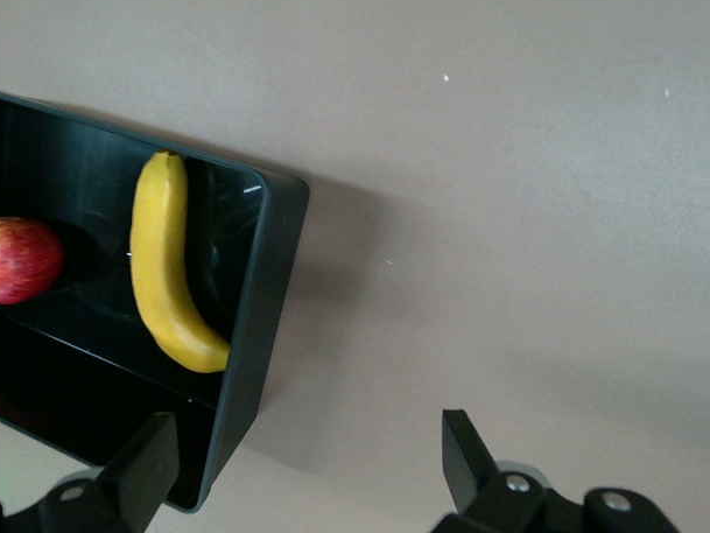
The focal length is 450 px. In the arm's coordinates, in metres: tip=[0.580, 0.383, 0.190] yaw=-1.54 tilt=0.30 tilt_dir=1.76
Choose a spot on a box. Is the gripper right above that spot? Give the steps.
Box: at (65, 364)
Spot straight below the gripper: (397, 293)
Gap right in the image ≈ -0.304 m
Gap up in the image ≈ -0.080 m
Image right, in the arm's axes = (cos(yaw), sin(yaw)) = (cos(-1.54), sin(-1.54)) = (0.031, -1.000)
Image up, in the arm's axes = (-sin(yaw), cos(yaw)) = (1.000, 0.031)
Move = gap right · image right + gap up · image up = -0.304 · (0.031, -1.000) + (-0.080) · (1.000, 0.031) = (-0.089, 0.302) m
New position = tip + move = (0.580, 0.383) + (-0.089, 0.302) = (0.491, 0.685) m
Distance to move = √((-0.089)² + 0.302²) = 0.315 m
Lined up (within 0.02 m)? 0.315 ≥ 0.02, so no
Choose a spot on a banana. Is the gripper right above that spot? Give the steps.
Banana: at (169, 314)
Spot straight below the gripper: (397, 293)
Gap right in the image ≈ -0.176 m
Gap up in the image ≈ -0.018 m
Image right, in the arm's axes = (cos(yaw), sin(yaw)) = (cos(-1.54), sin(-1.54)) = (0.031, -1.000)
Image up, in the arm's axes = (-sin(yaw), cos(yaw)) = (1.000, 0.031)
Move = gap right · image right + gap up · image up = -0.176 · (0.031, -1.000) + (-0.018) · (1.000, 0.031) = (-0.023, 0.175) m
New position = tip + move = (0.580, 0.383) + (-0.023, 0.175) = (0.557, 0.558) m
Distance to move = √((-0.023)² + 0.175²) = 0.177 m
Lined up (within 0.02 m)? 0.177 ≥ 0.02, so no
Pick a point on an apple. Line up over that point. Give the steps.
Apple: at (14, 253)
Spot straight below the gripper: (397, 293)
Gap right in the image ≈ -0.312 m
Gap up in the image ≈ 0.029 m
Image right, in the arm's axes = (cos(yaw), sin(yaw)) = (cos(-1.54), sin(-1.54)) = (0.031, -1.000)
Image up, in the arm's axes = (-sin(yaw), cos(yaw)) = (1.000, 0.031)
Move = gap right · image right + gap up · image up = -0.312 · (0.031, -1.000) + 0.029 · (1.000, 0.031) = (0.019, 0.313) m
New position = tip + move = (0.580, 0.383) + (0.019, 0.313) = (0.599, 0.696) m
Distance to move = √(0.019² + 0.313²) = 0.314 m
Already lined up (within 0.02 m)? 0.314 ≥ 0.02, so no
